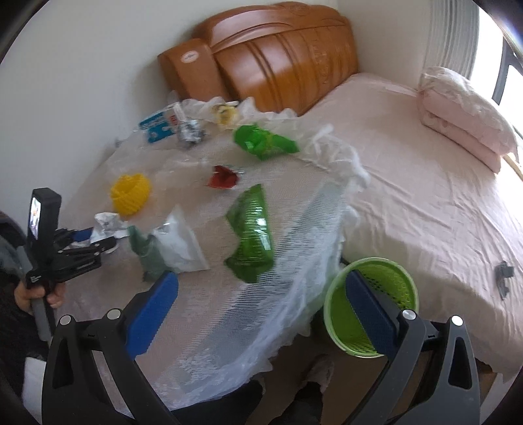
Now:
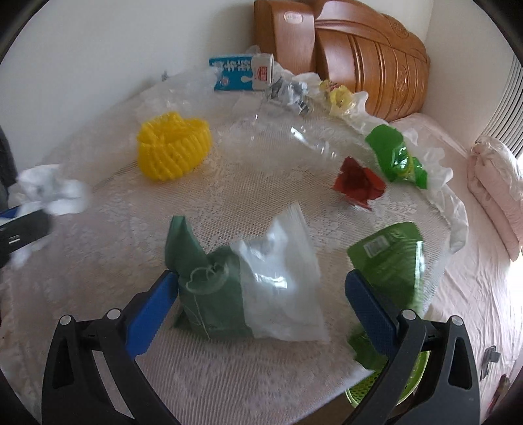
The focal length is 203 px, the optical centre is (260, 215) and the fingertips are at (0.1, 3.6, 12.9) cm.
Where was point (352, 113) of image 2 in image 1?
[238, 121]
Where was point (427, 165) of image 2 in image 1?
[297, 132]
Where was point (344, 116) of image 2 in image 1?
[231, 127]
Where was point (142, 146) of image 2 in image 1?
[114, 200]
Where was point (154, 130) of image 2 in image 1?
[117, 189]
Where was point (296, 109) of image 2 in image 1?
[194, 140]
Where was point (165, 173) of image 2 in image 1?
[130, 210]
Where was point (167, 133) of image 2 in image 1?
[124, 188]
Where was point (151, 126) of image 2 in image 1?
[116, 186]
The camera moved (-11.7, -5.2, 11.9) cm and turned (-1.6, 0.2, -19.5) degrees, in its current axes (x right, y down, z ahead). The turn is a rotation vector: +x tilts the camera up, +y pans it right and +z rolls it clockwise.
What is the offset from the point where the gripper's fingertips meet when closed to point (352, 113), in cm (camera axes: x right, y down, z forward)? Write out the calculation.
Match in image 1: (238, 121)
Lens distortion: too large to triangulate
Depth ≈ 25.3 cm
Right of the camera ≈ 13.7 cm
Down from the camera ≈ -15.3 cm
Offset = (right, down, depth) - fingertips = (13.7, -15.3, 25.3) - (0.1, 3.6, 12.9) = (13.6, -18.9, 12.4) cm
Between the fingers? no
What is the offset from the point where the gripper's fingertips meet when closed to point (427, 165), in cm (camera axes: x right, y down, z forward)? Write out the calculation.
Match in image 1: (297, 132)
Lens distortion: too large to triangulate
Depth ≈ 19.4 cm
Right of the camera ≈ 22.2 cm
Down from the camera ≈ -6.7 cm
Offset = (right, down, depth) - fingertips = (22.2, -6.7, 19.4) - (0.1, 3.6, 12.9) = (22.1, -10.3, 6.5) cm
Between the fingers? no
